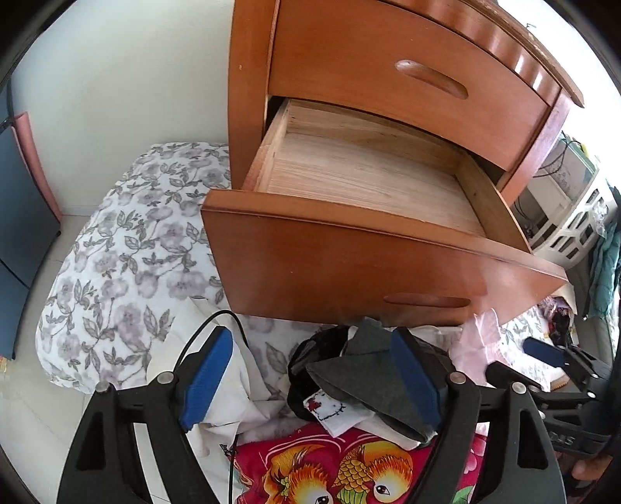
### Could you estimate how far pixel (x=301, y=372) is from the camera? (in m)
Roughly 0.288 meters.

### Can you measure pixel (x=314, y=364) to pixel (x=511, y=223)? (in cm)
Looks like 33.4 centimeters.

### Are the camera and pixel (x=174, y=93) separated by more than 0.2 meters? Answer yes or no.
yes

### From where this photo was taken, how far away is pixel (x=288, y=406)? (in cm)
The depth is 29.0 centimeters.

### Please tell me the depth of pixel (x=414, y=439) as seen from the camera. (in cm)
I'd estimate 15.7 centimeters.

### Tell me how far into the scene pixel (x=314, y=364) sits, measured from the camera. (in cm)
23.1 centimeters or so.

